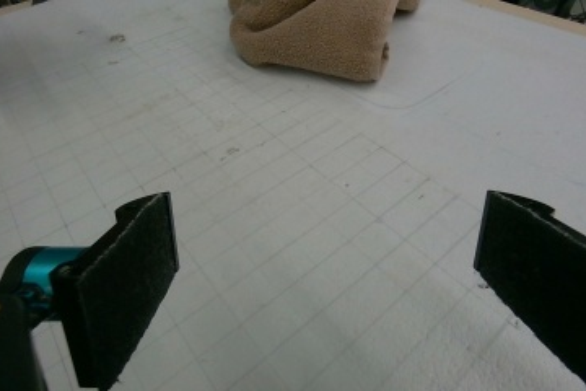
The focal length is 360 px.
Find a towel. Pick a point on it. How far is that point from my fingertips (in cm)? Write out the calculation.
Where the fingertips would meet: pixel (315, 215), depth ≈ 11.2 cm
Towel: pixel (318, 31), depth ≈ 27.6 cm
Forward = object depth − fingertip depth = 27.6 − 11.2 = 16.4 cm
Right of the fingertips ≈ 1.5 cm
Down from the fingertips ≈ -13.4 cm
Distance = √(forward² + right² + down²) = √(16.4² + 1.5² + (-13.4)²) = 21.2 cm
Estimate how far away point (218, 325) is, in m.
0.16
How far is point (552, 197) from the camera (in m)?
0.21
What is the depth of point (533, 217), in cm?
7.8
